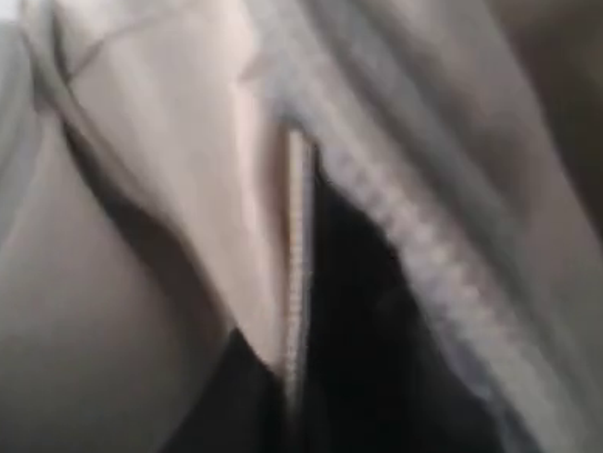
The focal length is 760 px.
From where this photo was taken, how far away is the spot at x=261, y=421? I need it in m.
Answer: 0.092m
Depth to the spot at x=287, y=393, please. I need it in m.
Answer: 0.105m
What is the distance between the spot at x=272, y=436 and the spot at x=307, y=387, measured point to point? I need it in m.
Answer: 0.008m
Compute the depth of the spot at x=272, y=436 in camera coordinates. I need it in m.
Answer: 0.094m
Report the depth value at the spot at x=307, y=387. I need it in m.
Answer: 0.099m
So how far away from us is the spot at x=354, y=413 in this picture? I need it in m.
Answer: 0.093m
